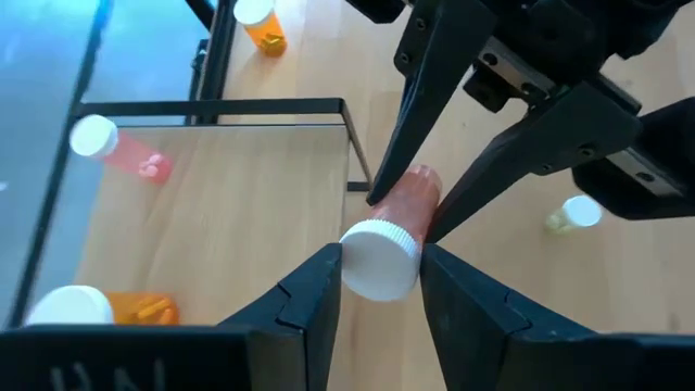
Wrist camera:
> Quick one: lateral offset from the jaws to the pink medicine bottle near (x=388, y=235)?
0.2cm right
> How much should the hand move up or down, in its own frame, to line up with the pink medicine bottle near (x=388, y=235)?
0.6cm up
